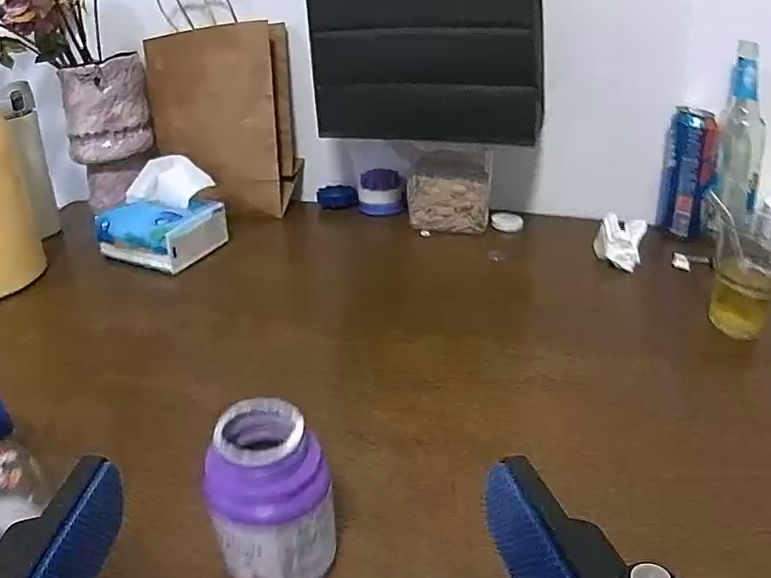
If the purple jar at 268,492 stays put, which way does the tissue box at 142,233 go to reach it, right or left? Right.
With respect to the picture, does the tissue box at 142,233 head down or up to reach the brown paper bag at 221,80? Up.
Which way must the brown paper bag at 221,80 move to be centred horizontally in the photo, right or left? Right.
